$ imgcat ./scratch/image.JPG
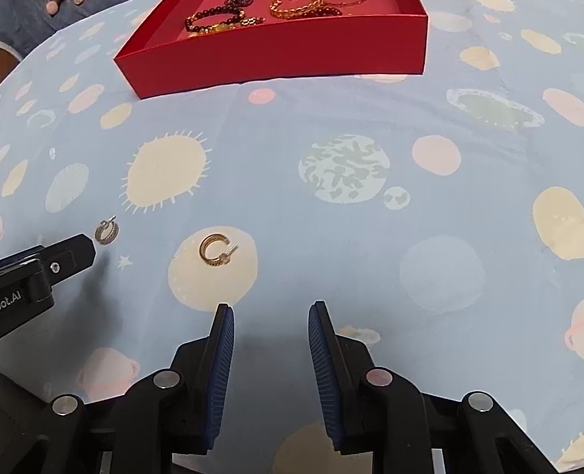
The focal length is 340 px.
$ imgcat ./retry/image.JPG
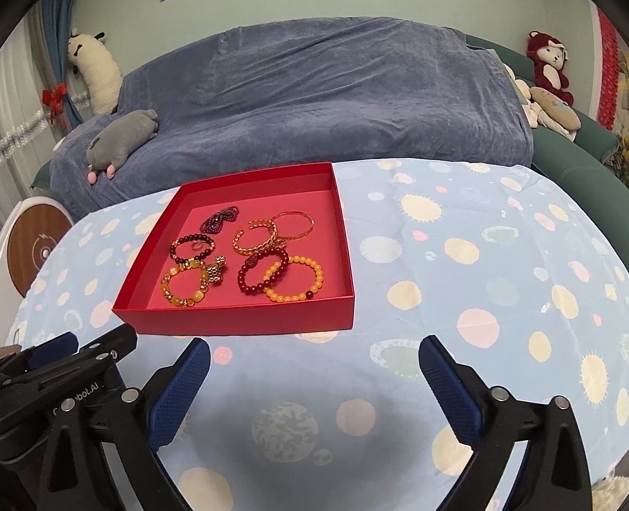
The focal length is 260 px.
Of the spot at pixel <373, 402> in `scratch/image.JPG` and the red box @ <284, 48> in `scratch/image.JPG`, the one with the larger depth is the red box @ <284, 48> in `scratch/image.JPG`.
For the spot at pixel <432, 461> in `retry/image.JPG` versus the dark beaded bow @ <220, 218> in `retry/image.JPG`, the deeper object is the dark beaded bow @ <220, 218> in `retry/image.JPG`.
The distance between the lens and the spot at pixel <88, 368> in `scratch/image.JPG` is 15.5 cm.
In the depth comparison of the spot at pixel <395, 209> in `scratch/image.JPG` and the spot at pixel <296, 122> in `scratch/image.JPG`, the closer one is the spot at pixel <395, 209> in `scratch/image.JPG`.
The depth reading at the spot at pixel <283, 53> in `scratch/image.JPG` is 21.5 cm.
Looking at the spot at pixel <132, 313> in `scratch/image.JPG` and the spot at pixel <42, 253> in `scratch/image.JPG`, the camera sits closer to the spot at pixel <42, 253> in `scratch/image.JPG`.
